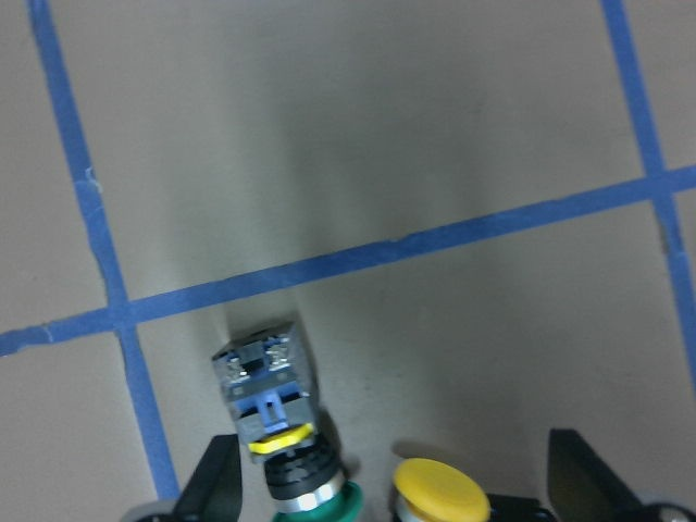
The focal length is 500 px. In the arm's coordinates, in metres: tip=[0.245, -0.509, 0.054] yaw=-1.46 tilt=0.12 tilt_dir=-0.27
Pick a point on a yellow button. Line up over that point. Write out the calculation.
Yellow button: at (443, 495)
Spot straight below the gripper: (374, 394)
Gap right in the image ~ 0.023 m
Gap up in the image ~ -0.032 m
Image right, in the arm's axes = (cos(yaw), sin(yaw)) = (cos(-1.46), sin(-1.46)) = (0.111, -0.994)
Image up, in the arm's axes = (-sin(yaw), cos(yaw)) = (0.994, 0.111)
Move = gap right * image right + gap up * image up = 0.023 * (0.111, -0.994) + (-0.032) * (0.994, 0.111) = (-0.029, -0.026) m
New position = tip + move = (0.245, -0.509) + (-0.029, -0.026) = (0.216, -0.535) m
Distance to move = sqrt((-0.029)**2 + (-0.026)**2) = 0.039 m
Lined up to begin with (within 0.02 m)? 0.039 >= 0.02, so no
